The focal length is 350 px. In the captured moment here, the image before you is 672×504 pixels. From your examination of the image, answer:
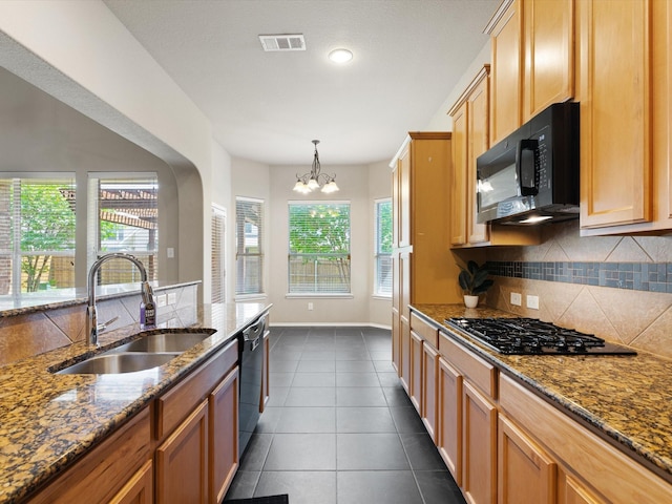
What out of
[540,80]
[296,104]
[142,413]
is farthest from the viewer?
[296,104]

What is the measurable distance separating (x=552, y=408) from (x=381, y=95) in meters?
3.23

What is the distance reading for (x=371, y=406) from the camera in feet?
9.77

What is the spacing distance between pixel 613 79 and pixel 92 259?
507 cm

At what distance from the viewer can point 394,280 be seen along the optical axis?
3578mm

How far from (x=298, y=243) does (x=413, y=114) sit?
3085 millimetres

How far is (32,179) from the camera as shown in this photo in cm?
434

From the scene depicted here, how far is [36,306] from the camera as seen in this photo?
139cm

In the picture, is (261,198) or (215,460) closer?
(215,460)

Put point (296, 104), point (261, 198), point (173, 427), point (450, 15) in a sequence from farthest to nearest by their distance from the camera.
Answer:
point (261, 198)
point (296, 104)
point (450, 15)
point (173, 427)

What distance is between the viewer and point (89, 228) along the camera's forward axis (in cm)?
430

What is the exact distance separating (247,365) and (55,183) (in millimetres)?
4029

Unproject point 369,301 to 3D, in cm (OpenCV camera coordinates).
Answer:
(59, 89, 620)

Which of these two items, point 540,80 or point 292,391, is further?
point 292,391

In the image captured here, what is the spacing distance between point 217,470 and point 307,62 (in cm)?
294

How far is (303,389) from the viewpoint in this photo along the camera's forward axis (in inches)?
132

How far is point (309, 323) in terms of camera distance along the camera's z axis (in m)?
6.24

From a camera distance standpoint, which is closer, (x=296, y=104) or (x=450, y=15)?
(x=450, y=15)

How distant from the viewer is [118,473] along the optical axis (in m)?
0.90

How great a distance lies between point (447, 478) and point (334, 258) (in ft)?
14.5

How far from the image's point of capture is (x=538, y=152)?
55.6 inches

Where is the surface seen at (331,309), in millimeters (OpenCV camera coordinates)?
(-85, 1028, 6234)

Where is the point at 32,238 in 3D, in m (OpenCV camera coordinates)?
(-3.78, -0.16, 4.32)
